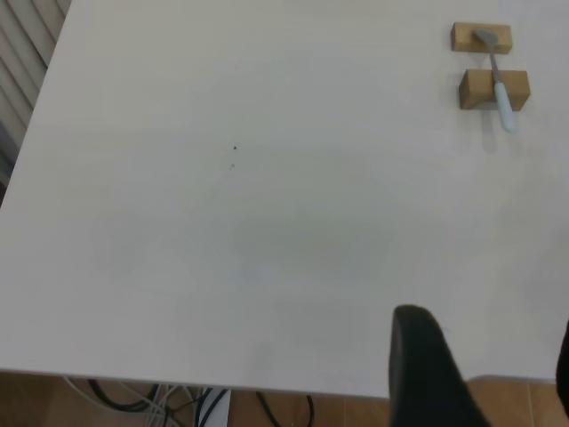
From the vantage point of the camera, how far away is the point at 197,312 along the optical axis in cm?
47.0

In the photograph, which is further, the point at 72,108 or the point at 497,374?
the point at 72,108

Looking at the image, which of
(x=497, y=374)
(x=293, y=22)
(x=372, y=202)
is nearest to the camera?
(x=497, y=374)

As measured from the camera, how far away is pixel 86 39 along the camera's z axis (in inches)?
23.79

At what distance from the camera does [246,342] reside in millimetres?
458

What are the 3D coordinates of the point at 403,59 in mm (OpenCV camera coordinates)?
(122, -175, 594)

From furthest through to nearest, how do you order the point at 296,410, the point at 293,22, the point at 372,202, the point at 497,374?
the point at 296,410
the point at 293,22
the point at 372,202
the point at 497,374

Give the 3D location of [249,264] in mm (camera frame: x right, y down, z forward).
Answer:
(-37, 40, 489)

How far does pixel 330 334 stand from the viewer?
46.1 centimetres

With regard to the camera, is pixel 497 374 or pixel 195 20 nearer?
pixel 497 374

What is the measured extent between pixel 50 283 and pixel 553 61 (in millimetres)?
554

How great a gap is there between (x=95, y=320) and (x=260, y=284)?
5.64 inches

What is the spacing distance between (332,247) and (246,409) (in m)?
0.864

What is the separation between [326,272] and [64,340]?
229mm

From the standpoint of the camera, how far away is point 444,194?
0.521 metres

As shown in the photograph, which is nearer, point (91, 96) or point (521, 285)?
point (521, 285)

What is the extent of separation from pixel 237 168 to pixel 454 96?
0.240m

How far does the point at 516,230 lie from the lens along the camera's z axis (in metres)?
0.504

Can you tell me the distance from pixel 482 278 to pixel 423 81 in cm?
22.3

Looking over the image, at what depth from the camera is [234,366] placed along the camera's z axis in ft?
1.477

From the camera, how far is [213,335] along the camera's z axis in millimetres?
461

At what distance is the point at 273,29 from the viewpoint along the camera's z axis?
611mm

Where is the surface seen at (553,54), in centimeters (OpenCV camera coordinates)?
(28.5, -18.0, 59.7)
